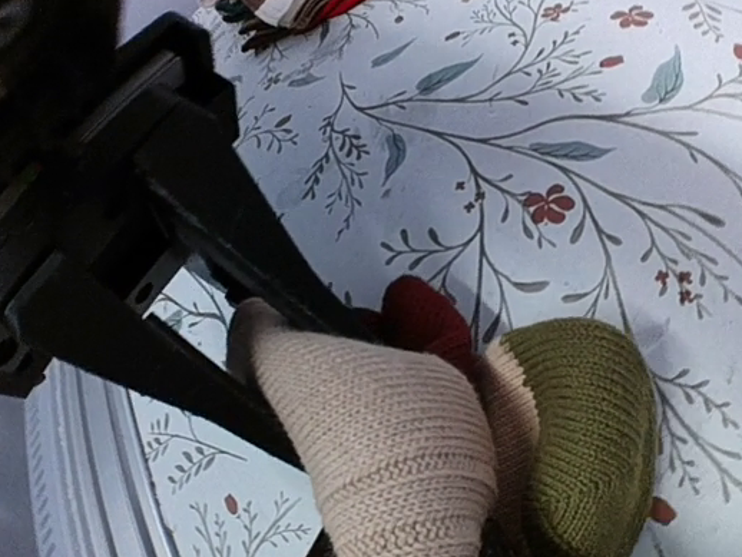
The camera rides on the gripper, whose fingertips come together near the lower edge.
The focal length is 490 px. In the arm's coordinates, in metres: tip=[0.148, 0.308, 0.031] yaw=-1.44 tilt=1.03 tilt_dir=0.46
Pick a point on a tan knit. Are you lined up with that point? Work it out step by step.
Tan knit: at (386, 423)
Where the gripper would land if lowered straight down: (412, 539)
Gap right in the image ≈ 0.011 m (measured parallel to the ground, though from here the point appears left of the landing spot)
Gap up in the image ≈ 0.019 m
Image right, in the arm's axes = (cos(yaw), sin(yaw)) = (cos(-1.44), sin(-1.44)) = (0.130, -0.991)
Image up, in the arm's axes = (-sin(yaw), cos(yaw)) = (0.991, 0.130)
Move = gap right * image right + gap up * image up = 0.011 * (0.130, -0.991) + 0.019 * (0.991, 0.130) = (0.020, -0.008) m
New position = tip + move = (0.148, 0.308) + (0.020, -0.008) = (0.168, 0.300) m
Distance to move = sqrt(0.020^2 + (-0.008)^2) = 0.022 m
Lined up (within 0.02 m)? 0.022 >= 0.02, so no
